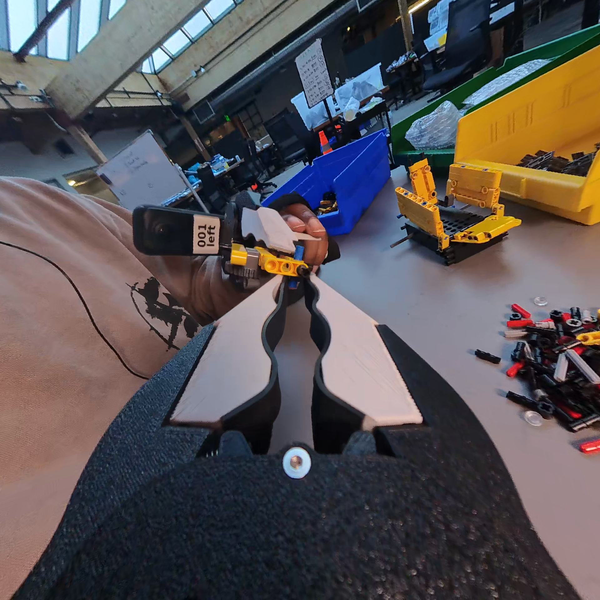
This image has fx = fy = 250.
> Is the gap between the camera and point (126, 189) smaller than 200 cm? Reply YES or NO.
NO
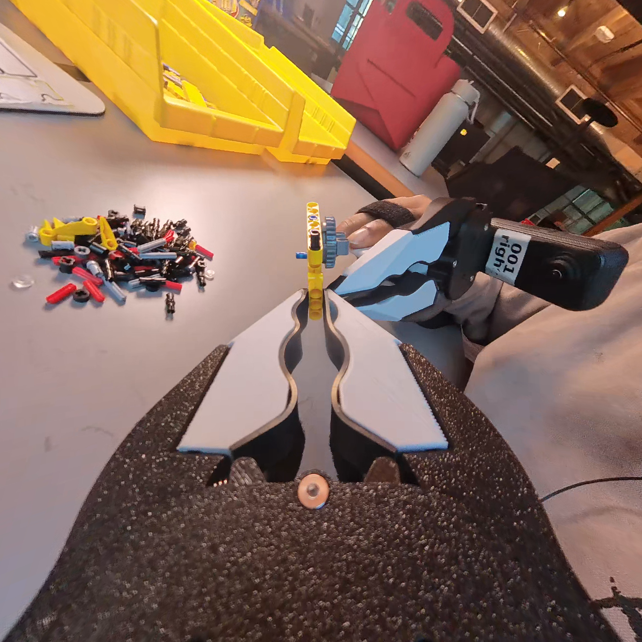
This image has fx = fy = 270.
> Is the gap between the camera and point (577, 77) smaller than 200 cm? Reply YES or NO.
NO
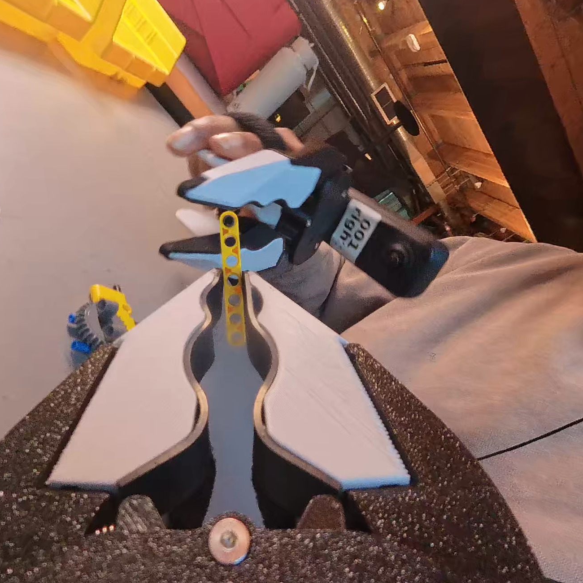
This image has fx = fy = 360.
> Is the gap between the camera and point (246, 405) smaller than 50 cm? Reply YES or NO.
YES
